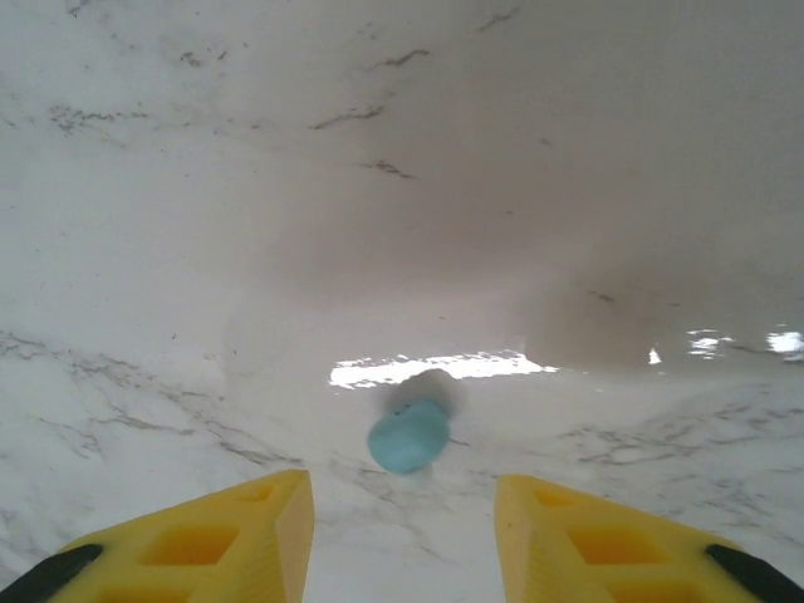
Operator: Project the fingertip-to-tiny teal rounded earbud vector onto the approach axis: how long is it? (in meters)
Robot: Roughly 0.025 m ahead of the tips.
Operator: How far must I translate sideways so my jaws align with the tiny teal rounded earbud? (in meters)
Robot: My estimate is 0.001 m to the right.
